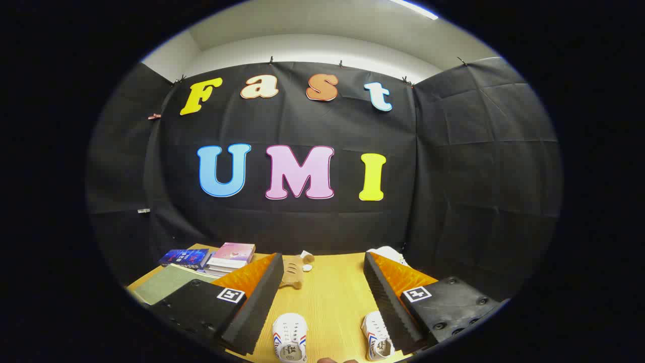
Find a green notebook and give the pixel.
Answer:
(166,287)

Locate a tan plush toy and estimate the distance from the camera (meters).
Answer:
[294,272], 0.526 meters

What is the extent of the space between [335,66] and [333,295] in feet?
4.90

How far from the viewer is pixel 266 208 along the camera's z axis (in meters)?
0.83

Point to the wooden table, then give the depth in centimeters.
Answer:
[327, 302], 40.5 centimeters

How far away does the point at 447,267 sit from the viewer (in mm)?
636

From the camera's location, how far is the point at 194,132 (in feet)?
2.35

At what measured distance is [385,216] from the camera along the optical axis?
0.95 metres

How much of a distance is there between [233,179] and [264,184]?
182 millimetres

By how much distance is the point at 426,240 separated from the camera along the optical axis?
2.766ft

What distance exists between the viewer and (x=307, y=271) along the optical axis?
0.61 meters

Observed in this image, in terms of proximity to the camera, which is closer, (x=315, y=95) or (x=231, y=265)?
(x=231, y=265)

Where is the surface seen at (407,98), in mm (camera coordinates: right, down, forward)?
(621, -793, 981)

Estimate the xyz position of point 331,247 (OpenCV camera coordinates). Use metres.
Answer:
(0.027, 0.390, 0.894)

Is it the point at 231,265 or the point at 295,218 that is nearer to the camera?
the point at 231,265

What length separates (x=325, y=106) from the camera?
870mm

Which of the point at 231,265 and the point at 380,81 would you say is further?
the point at 380,81

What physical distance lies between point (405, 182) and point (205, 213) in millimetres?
1259

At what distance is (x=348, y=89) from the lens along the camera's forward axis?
896 mm

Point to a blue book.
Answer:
[185, 258]

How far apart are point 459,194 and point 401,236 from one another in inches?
19.65
